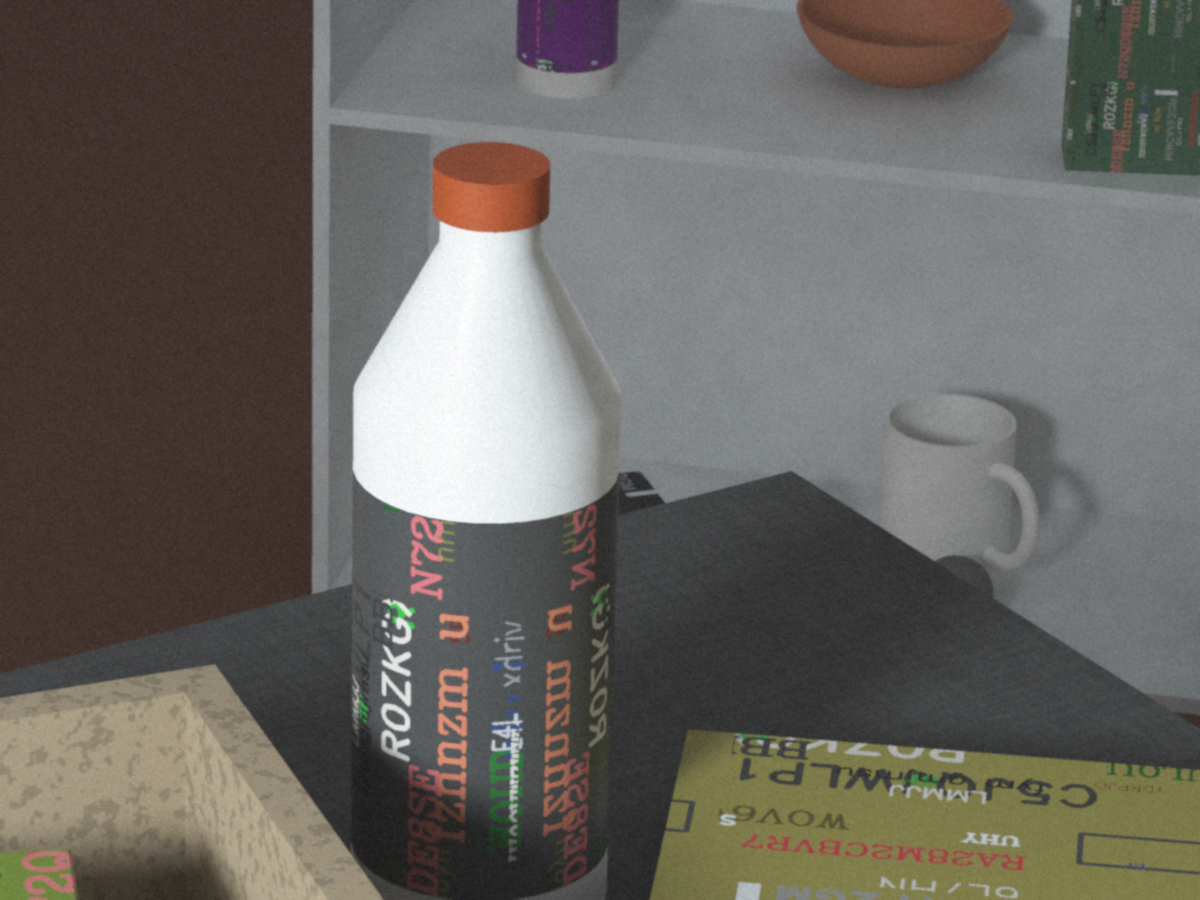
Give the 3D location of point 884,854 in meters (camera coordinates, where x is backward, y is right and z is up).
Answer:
(-1.307, 0.076, -0.108)

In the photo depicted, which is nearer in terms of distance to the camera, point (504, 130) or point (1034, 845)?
point (1034, 845)

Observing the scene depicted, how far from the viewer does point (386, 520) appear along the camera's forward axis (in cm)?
126.1

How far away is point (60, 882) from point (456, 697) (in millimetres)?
130

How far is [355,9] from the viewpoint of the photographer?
2.75 metres

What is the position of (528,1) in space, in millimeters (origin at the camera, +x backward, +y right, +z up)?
(-2724, -40, 249)

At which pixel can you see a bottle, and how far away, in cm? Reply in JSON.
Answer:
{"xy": [484, 562], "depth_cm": 125.5}

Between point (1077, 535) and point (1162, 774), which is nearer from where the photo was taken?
point (1162, 774)

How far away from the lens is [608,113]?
2.72m

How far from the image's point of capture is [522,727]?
127.6cm

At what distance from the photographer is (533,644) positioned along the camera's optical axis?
1.27 metres

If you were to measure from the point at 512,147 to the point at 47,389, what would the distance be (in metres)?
1.89

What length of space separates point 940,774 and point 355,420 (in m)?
0.20

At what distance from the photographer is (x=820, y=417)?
2.98m

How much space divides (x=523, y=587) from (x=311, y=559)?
1648 millimetres

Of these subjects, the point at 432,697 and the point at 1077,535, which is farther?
the point at 1077,535

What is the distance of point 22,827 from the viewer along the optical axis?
1268 mm

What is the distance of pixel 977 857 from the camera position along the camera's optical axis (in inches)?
51.46
